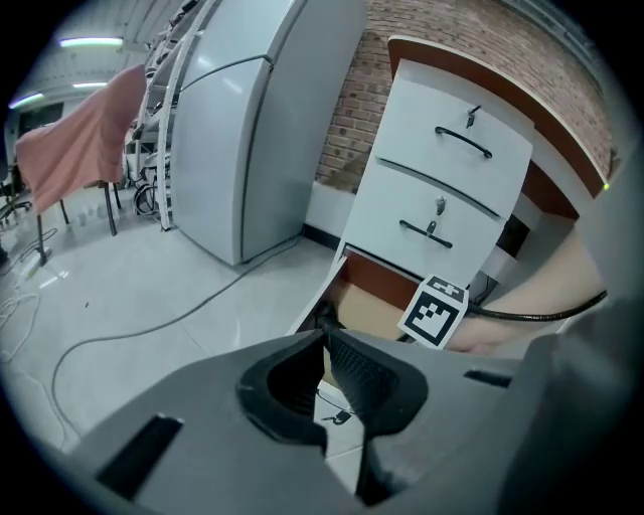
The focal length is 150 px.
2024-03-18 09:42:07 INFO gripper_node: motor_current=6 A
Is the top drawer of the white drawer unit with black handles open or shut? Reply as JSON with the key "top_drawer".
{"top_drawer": "shut"}
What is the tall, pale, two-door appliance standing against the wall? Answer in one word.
Refrigerator
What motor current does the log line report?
The log line reports a motor current of 6 A.
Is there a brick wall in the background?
Yes, there is.
dist the spot @ x=242, y=131 to the spot at x=239, y=256 (cm)? Leave out the unit.
40.5
